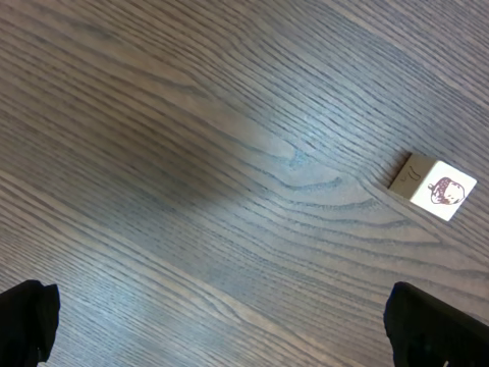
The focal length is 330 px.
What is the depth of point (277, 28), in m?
0.214
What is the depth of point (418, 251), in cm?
24.9
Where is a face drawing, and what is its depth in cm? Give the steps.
Pixel: (448, 194)
Edge pixels: (432, 191), (464, 191)
Size in the image = 464 - 432 = 32 px
Physical size ~ 2.0 cm
Depth = focal length * physical size / size in the image = 330 * 2.0 / 32 = 20.6 cm
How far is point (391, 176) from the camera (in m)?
0.236
